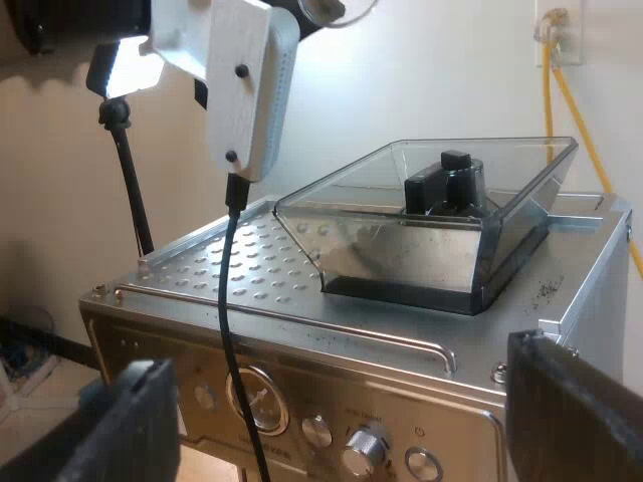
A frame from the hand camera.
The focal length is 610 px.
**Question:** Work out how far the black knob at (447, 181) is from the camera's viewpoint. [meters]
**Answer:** 0.373

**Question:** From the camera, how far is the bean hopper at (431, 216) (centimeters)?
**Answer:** 29.8

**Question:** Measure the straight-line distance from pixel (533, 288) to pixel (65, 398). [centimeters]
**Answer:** 202.4

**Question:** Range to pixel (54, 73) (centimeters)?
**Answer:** 170.0

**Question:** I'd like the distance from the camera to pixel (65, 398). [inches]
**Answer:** 80.4

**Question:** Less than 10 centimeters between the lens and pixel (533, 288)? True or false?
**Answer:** false

